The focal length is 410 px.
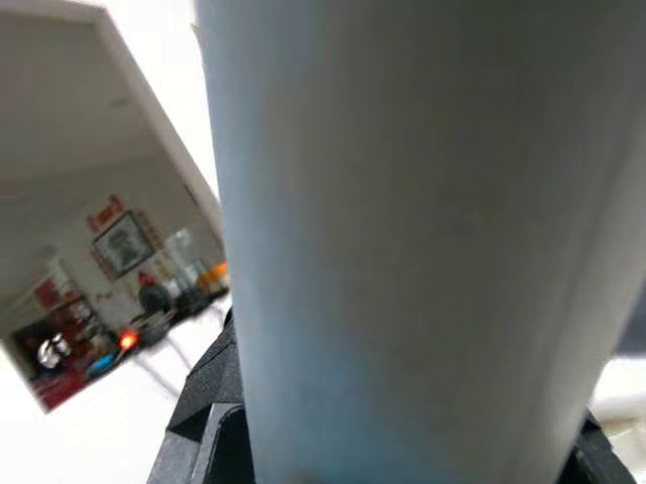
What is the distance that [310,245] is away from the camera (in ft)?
0.175

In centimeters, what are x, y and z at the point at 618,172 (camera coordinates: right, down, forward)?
(3.2, -0.7, 4.4)

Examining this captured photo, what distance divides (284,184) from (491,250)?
27 mm

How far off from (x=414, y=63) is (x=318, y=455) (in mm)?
52

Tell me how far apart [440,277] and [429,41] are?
2.6 cm

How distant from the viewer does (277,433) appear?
0.061 m

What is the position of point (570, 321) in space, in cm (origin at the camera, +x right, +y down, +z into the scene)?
(2.9, 0.9, 4.8)

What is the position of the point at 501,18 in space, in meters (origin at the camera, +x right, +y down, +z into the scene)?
(0.019, -0.024, 0.044)

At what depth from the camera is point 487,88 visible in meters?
0.043

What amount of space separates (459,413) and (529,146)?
3.4 cm

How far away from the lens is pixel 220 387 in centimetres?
7.3

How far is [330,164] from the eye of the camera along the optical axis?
0.167 ft

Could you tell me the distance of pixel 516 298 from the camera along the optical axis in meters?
0.049

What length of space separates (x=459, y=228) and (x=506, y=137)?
0.011 m

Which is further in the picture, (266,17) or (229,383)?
(229,383)

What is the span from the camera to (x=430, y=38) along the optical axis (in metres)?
0.043

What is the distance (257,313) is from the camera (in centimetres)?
5.9

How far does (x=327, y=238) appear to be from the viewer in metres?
0.053

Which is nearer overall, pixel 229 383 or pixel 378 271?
pixel 378 271
